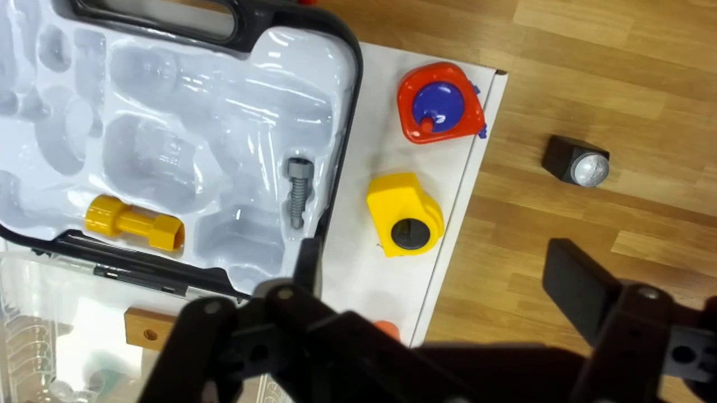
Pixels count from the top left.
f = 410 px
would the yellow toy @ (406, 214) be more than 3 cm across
Yes.
